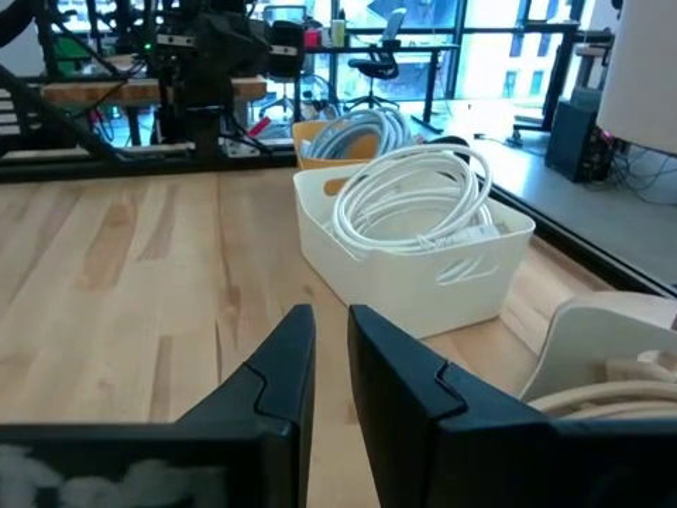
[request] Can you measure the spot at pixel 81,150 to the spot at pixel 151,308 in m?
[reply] 0.473 m.
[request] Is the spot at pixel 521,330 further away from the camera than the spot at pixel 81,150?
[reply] No.
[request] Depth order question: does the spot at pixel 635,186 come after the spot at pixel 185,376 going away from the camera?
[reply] Yes.
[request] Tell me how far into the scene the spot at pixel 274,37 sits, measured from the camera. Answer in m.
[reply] 0.545 m.
